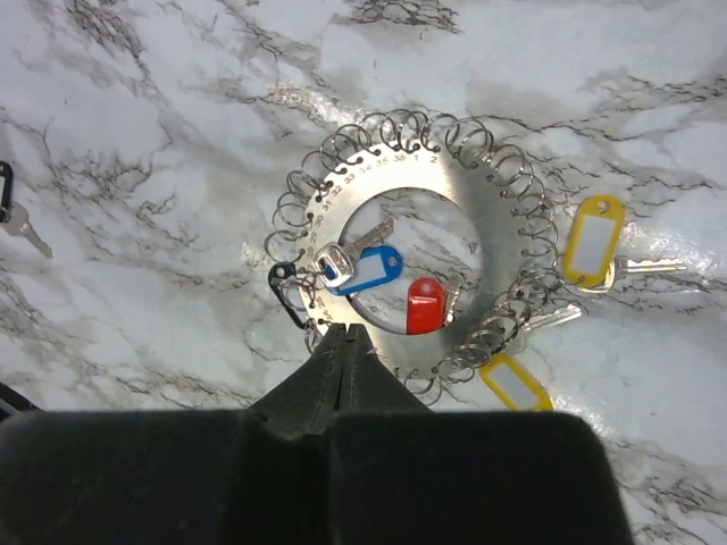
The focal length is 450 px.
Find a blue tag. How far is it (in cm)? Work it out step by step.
Position in the image: (379, 266)
Opposite edges: (360, 258), (370, 288)
Span in the image = √((370 - 360)² + (288 - 258)²) = 32 px
True span ≈ 1.9 cm
Depth = focal length × true span / span in the image = 450 × 1.9 / 32 = 26.7 cm
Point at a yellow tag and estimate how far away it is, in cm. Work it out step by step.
Position in the image: (596, 227)
Opposite edges: (579, 285), (606, 195)
Span in the image = √((606 - 579)² + (285 - 195)²) = 94 px
True span ≈ 4.9 cm
Depth = focal length × true span / span in the image = 450 × 4.9 / 94 = 23.5 cm
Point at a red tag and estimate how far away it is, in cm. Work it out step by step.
Position in the image: (425, 301)
Opposite edges: (425, 278), (425, 333)
Span in the image = 333 - 278 = 55 px
True span ≈ 3.3 cm
Depth = focal length × true span / span in the image = 450 × 3.3 / 55 = 27.0 cm
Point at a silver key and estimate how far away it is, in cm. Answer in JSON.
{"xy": [18, 226], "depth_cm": 34.3}
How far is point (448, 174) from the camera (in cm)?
25.0
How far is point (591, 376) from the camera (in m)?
0.248
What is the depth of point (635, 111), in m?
0.224
